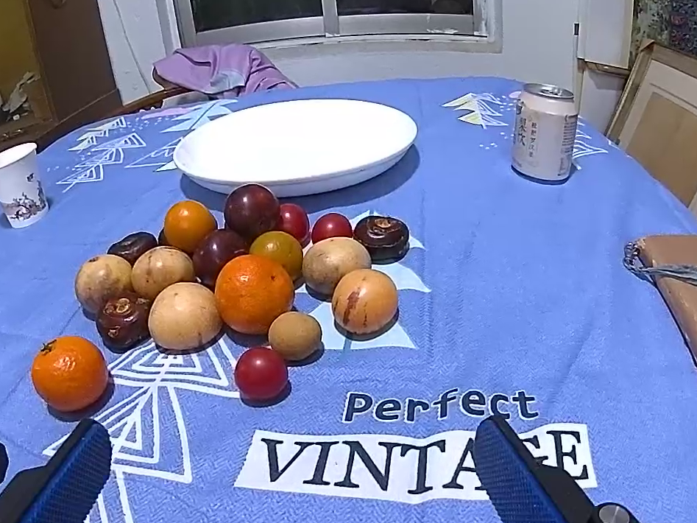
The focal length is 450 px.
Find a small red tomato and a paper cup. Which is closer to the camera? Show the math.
Small red tomato: pixel (260, 371), depth ~ 22.9 cm
Paper cup: pixel (11, 172), depth ~ 42.0 cm
Depths: 22.9 < 42.0
Closer: small red tomato
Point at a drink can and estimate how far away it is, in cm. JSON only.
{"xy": [547, 116], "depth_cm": 35.5}
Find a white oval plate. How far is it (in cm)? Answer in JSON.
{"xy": [297, 149], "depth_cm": 49.7}
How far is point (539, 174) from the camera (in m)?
0.392
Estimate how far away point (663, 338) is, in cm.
22.2
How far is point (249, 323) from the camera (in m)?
0.261
